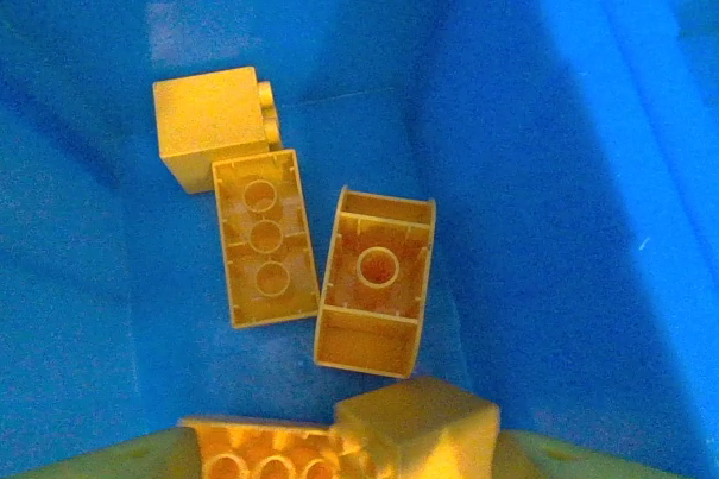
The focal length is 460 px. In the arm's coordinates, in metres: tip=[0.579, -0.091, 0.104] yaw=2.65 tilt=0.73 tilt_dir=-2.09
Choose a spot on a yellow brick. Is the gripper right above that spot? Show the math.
Yellow brick: pixel (414, 440)
Spot straight below the gripper: (342, 439)
Error right in the image ≈ 0.018 m
Error up in the image ≈ 0.002 m
Image right, in the arm's axes = (cos(yaw), sin(yaw)) = (cos(2.65), sin(2.65)) = (-0.882, 0.472)
Image up, in the arm's axes = (-sin(yaw), cos(yaw)) = (-0.472, -0.882)
Move = error right × image right + error up × image up = 0.018 × (-0.882, 0.472) + 0.002 × (-0.472, -0.882) = (-0.017, 0.007) m
Target = tip + move = (0.579, -0.091) + (-0.017, 0.007) = (0.562, -0.084) m
Distance to move = √((-0.017)² + 0.007²) = 0.018 m
Lined up (within 0.02 m)? 0.018 < 0.02, so yes
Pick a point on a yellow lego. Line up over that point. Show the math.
Yellow lego: pixel (218, 115)
Spot straight below the gripper: (342, 439)
Error right in the image ≈ -0.045 m
Error up in the image ≈ 0.111 m
Image right, in the arm's axes = (cos(yaw), sin(yaw)) = (cos(2.65), sin(2.65)) = (-0.882, 0.472)
Image up, in the arm's axes = (-sin(yaw), cos(yaw)) = (-0.472, -0.882)
Move = error right × image right + error up × image up = -0.045 × (-0.882, 0.472) + 0.111 × (-0.472, -0.882) = (-0.013, -0.119) m
Target = tip + move = (0.579, -0.091) + (-0.013, -0.119) = (0.566, -0.210) m
Distance to move = √((-0.013)² + (-0.119)²) = 0.120 m
Already lined up (within 0.02 m)? 0.120 ≥ 0.02, so no
